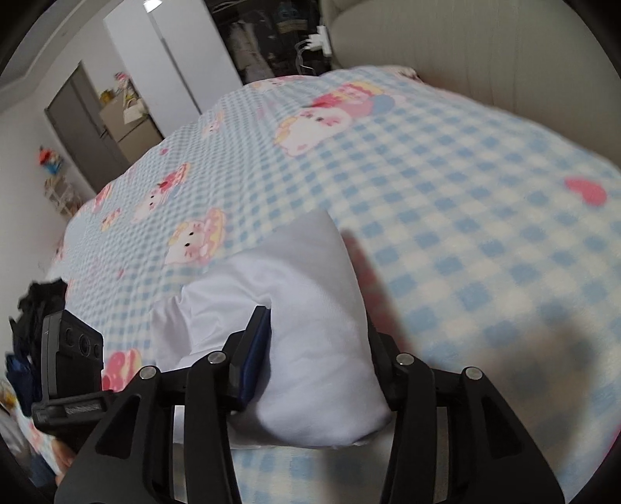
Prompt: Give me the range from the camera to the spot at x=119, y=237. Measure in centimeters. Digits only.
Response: 50.7

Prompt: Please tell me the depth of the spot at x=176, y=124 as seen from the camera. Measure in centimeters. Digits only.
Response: 147.6

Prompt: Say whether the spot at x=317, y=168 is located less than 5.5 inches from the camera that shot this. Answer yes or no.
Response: no

